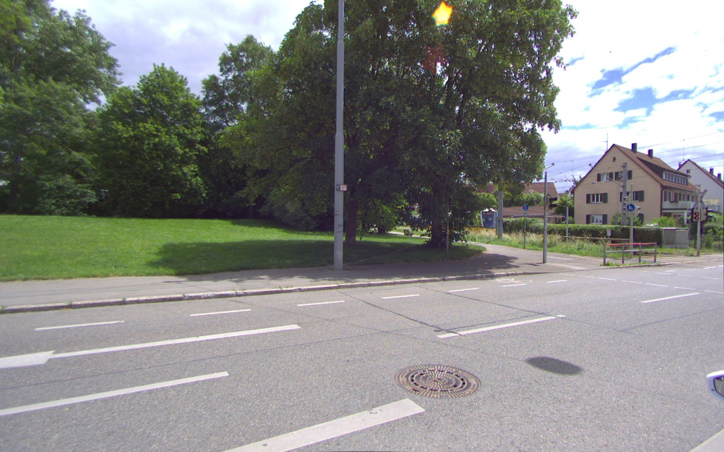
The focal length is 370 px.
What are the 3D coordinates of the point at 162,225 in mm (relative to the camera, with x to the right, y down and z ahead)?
(-14468, -255, 26600)

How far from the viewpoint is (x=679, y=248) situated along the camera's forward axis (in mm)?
26259

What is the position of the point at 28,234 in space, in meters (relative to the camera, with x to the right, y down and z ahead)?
(-15.04, 0.23, 16.61)

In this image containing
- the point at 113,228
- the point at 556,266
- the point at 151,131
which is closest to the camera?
the point at 556,266

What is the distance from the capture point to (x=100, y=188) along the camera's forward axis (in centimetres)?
3888

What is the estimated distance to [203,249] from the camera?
48.9 ft

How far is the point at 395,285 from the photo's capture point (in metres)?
9.73

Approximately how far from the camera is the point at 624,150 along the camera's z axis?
50375mm

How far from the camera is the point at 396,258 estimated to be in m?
14.8

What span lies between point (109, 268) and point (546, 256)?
18.1m

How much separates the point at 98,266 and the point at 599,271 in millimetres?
16317

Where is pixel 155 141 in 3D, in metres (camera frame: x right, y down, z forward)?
(-18.63, -7.48, 33.04)

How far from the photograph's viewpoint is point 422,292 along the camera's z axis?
29.1ft

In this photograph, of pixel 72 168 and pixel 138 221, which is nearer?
pixel 138 221

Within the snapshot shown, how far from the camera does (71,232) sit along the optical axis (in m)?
18.1

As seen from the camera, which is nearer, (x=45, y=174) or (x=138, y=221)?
(x=138, y=221)

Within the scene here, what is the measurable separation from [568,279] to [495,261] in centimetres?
379

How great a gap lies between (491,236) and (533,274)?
19371 millimetres

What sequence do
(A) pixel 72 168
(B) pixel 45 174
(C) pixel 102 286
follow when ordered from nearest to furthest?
(C) pixel 102 286, (B) pixel 45 174, (A) pixel 72 168

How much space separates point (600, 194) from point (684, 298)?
50.9m

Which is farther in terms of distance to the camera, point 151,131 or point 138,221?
point 151,131

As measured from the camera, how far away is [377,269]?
11959 millimetres

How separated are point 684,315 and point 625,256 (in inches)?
613
